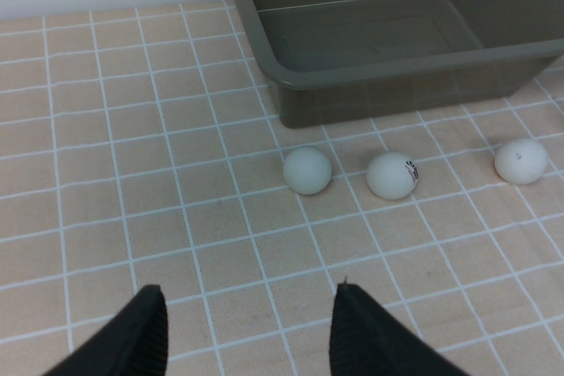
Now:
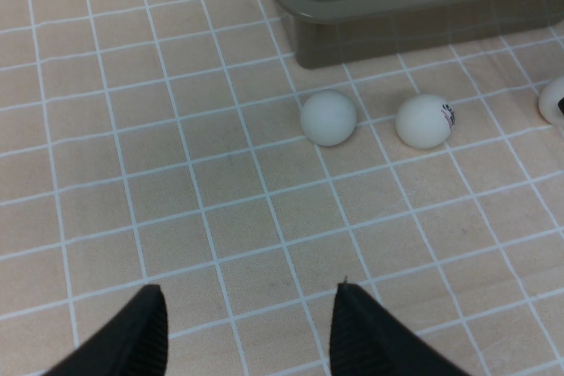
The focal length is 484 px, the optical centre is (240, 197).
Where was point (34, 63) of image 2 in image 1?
[48, 117]
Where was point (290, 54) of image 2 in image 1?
[275, 115]
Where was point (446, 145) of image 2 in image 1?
[412, 197]
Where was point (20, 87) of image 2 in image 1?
[34, 137]
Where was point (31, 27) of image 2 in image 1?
[47, 86]
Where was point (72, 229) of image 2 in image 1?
[73, 262]
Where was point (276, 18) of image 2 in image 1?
[264, 85]
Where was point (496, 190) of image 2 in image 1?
[457, 237]
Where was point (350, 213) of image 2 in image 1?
[326, 254]
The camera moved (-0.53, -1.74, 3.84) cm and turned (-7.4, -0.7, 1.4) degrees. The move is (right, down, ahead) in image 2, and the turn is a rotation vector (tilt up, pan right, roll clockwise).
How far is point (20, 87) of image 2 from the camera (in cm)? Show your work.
Match in image 1: (34, 137)
Lens distortion: small
Without the rotation = (34, 137) rotated by (7.4, 0.7, -1.4) degrees = (34, 78)
Parallax in x = 34 − 20 = 14 px
Pixels from centre = 34 − 240 = -206 px
Depth = (focal length × move right − pixels from centre × move ahead) / parallax = (484 × (-0.53) − (-206) × 3.84) / 14 = (-256.52 − (-791.04)) / 14 = 534.52 / 14 = 38.2 cm
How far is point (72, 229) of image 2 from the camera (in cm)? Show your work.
Match in image 1: (73, 262)
Lens distortion: small
Without the rotation = (73, 262) rotated by (7.4, 0.7, -1.4) degrees = (82, 203)
Parallax in y = 203 − 229 = -26 px
Pixels from centre = 203 − 197 = 6 px
Depth = (focal length × move down − pixels from centre × move ahead) / parallax = (484 × (-1.74) − 6 × 3.84) / (-26) = (-842.16 − 23.04) / (-26) = -865.2 / (-26) = 33.3 cm
